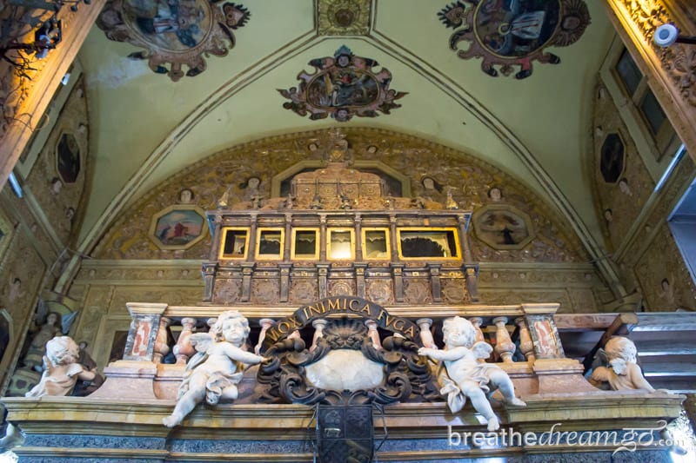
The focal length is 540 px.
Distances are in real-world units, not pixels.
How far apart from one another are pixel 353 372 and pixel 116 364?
2245mm

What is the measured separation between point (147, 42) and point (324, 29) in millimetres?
3724

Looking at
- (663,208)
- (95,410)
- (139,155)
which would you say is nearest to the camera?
(95,410)

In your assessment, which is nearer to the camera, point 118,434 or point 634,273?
point 118,434

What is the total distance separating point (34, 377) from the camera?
935cm

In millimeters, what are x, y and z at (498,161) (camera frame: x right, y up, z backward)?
(3695, 1735, -13258)

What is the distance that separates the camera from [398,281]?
846cm

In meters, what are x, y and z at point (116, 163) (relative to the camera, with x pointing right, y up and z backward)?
(-5.33, 1.56, -12.38)

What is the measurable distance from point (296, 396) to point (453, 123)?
9.77 m

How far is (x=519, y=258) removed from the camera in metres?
11.9

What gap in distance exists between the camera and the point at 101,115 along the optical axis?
11883 mm

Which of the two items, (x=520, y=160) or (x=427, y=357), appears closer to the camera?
(x=427, y=357)

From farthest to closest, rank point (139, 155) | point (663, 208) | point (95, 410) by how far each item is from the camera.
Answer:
point (139, 155) → point (663, 208) → point (95, 410)

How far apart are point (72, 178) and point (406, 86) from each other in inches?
307

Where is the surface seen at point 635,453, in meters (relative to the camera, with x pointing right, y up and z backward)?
(2.46, -1.90, -4.61)

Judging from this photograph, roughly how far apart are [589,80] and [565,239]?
3527mm

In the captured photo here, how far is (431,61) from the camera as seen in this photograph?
39.6ft

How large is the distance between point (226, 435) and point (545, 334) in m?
3.22

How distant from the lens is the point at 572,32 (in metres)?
11.0

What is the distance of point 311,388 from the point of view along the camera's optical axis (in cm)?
482

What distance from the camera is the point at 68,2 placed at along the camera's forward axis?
5.79 metres

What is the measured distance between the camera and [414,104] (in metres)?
13.1
